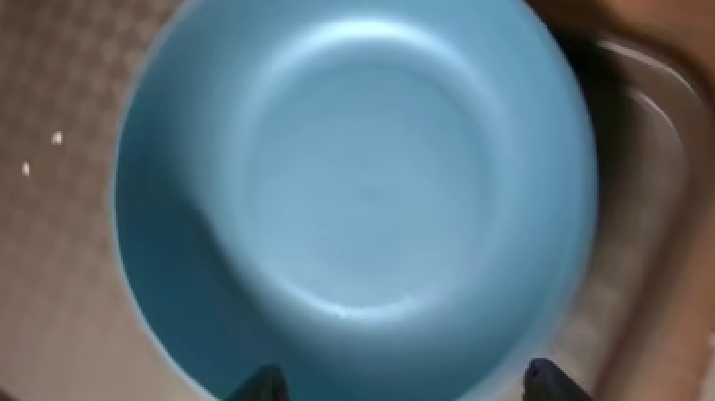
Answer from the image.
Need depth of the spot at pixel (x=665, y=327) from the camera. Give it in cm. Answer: It's about 25.0 centimetres away.
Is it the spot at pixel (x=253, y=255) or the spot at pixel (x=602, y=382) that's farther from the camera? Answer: The spot at pixel (x=253, y=255) is further away.
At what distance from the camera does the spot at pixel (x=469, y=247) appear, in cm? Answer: About 27.7 centimetres from the camera.
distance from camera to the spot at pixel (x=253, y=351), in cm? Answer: It's about 29.3 centimetres away.
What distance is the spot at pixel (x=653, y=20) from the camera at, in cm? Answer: The spot at pixel (x=653, y=20) sits about 25.8 centimetres away.
